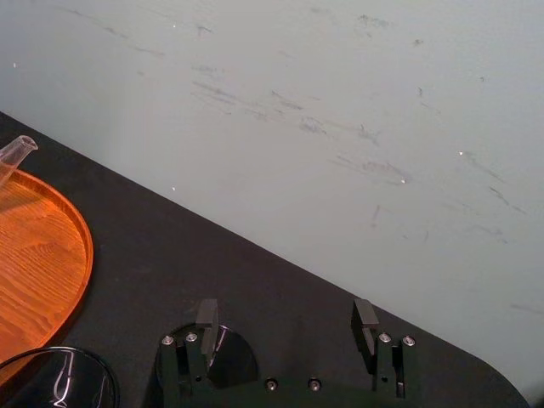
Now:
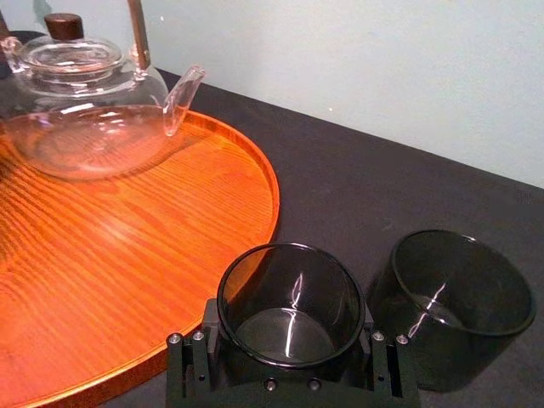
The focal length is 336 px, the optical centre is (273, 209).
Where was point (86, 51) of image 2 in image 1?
out of view
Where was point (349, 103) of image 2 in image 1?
[190, 187]
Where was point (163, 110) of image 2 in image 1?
out of view
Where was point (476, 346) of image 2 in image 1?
out of view
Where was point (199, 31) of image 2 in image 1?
[55, 90]
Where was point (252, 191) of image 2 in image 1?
[65, 266]
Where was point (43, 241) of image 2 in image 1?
out of view
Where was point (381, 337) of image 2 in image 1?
on the gripper
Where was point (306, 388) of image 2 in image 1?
on the gripper
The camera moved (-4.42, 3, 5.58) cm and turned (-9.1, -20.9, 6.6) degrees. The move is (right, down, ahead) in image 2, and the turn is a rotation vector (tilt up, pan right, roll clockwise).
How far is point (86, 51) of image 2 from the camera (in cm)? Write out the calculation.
Match in image 1: out of view, so can't triangulate
Depth by eye ≈ 27.4 cm
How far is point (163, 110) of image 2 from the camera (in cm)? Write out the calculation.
Match in image 1: out of view, so can't triangulate
Depth by eye ≈ 30.4 cm
